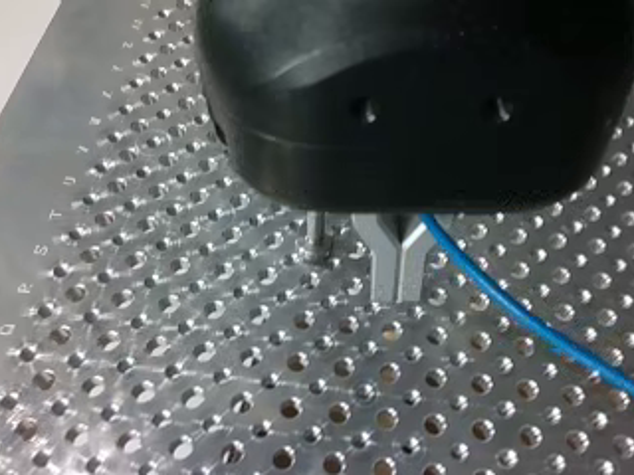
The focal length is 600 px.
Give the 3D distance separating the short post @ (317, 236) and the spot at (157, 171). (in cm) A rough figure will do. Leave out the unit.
9

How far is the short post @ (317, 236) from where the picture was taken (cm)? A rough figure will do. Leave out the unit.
28

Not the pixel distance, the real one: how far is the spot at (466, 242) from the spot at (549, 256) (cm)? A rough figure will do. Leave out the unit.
4

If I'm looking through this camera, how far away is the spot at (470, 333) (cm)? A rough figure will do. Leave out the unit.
27

